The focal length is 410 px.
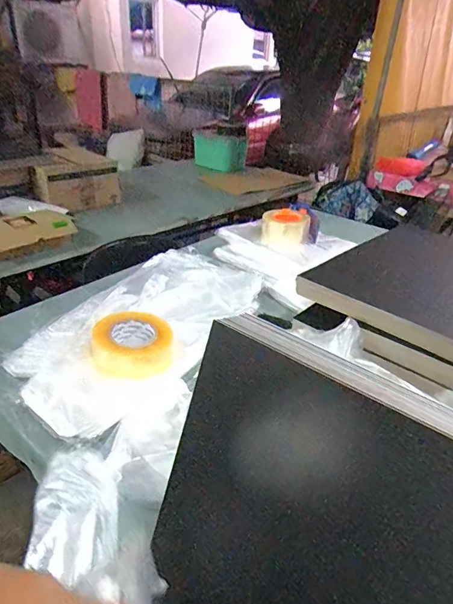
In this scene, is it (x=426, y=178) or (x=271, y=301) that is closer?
(x=271, y=301)

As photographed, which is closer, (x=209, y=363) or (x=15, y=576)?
(x=15, y=576)

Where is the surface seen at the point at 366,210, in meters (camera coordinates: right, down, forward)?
(0.765, -0.498, 2.244)

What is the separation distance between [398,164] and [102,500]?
2.263 m

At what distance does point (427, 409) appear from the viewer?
279 millimetres

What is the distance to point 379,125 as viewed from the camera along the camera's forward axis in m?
2.230

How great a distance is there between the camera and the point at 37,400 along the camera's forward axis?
0.633 meters

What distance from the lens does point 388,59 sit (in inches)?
84.11

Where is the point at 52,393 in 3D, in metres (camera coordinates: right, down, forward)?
(-0.269, 0.141, 0.635)

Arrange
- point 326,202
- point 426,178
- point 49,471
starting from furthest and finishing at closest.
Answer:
point 326,202, point 426,178, point 49,471

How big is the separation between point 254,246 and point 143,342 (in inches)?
16.63

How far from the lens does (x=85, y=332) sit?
2.434ft

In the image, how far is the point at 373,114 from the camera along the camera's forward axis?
221.4 cm

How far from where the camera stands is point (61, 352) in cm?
71.7

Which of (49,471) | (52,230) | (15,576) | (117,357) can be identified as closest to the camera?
(15,576)

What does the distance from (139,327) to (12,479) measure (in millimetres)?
1029

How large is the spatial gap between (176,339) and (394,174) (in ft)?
6.455

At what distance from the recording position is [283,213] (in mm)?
1050

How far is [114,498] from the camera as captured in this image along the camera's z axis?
0.507m

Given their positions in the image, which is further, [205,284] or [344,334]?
[205,284]

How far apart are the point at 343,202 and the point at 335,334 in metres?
1.933

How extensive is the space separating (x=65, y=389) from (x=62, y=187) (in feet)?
4.827

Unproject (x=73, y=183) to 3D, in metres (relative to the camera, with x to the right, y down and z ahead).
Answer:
(-0.674, -0.522, 1.812)
